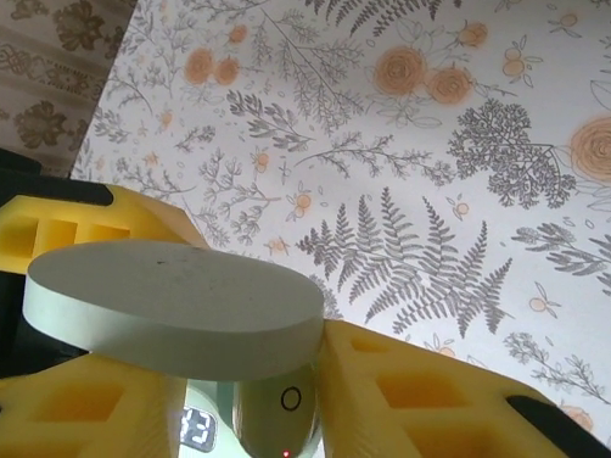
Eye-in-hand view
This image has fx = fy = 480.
[request] With y pointing up, when moving the mouse from the display at (195, 431) to the raised lid at (173, 306), is the vertical offset negative or positive?
[A] positive
[B] negative
[reply] A
[request] If you covered the left half of this photo with your hand, would most of the raised lid at (173, 306) still be visible?
[A] no
[B] yes
[reply] A
[request] If we cropped this photo down to only its right half, would the display at (195, 431) still be in it?
[A] no
[B] yes
[reply] A
[request] If the raised lid at (173, 306) were dragged vertically to the bottom of the photo, would the bottom-left quarter contain it?
[A] yes
[B] no
[reply] A
